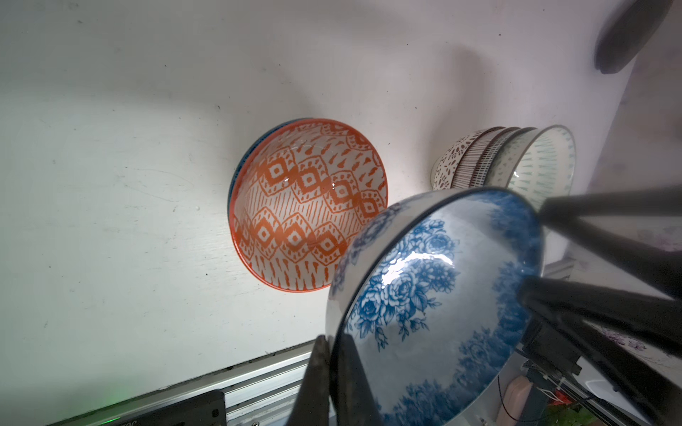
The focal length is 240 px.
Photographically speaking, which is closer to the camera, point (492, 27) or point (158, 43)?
point (158, 43)

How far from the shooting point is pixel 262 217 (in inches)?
7.54

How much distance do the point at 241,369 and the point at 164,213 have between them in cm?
18.1

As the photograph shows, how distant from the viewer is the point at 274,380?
28.6cm

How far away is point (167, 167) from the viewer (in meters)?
0.18

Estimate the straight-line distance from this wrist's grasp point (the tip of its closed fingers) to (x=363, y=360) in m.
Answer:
0.05

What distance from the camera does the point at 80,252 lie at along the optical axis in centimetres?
17.2

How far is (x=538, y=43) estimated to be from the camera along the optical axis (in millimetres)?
314

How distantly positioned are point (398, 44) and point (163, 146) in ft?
0.73

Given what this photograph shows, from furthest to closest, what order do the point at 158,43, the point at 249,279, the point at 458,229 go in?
the point at 249,279
the point at 158,43
the point at 458,229

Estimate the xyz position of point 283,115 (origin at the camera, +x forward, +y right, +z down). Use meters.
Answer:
(0.207, -0.046, -0.076)

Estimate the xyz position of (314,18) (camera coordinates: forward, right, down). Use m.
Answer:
(0.193, -0.018, -0.146)

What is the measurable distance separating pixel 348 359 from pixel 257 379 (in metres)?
0.26

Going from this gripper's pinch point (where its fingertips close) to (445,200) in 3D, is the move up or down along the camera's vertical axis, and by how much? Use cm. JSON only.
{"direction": "up", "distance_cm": 5.4}

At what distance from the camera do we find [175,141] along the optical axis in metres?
0.18

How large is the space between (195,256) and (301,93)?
16.1 centimetres

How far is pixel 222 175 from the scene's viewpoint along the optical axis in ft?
0.65

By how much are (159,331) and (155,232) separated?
89 mm

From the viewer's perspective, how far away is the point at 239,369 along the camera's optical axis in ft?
0.86

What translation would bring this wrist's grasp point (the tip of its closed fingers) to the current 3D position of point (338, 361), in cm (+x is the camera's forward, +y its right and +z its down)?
(-1.7, 0.0, -0.4)

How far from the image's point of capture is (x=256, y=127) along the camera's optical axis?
200 millimetres

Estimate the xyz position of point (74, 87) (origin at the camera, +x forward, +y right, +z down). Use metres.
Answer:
(0.148, -0.163, -0.071)

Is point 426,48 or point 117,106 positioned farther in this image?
point 426,48

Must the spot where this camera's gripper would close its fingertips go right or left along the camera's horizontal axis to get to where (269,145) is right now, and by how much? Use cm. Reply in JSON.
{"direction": "left", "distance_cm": 4.1}

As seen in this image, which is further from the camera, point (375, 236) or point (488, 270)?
point (488, 270)

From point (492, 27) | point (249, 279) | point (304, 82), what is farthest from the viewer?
point (492, 27)

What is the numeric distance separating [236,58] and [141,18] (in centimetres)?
5.6
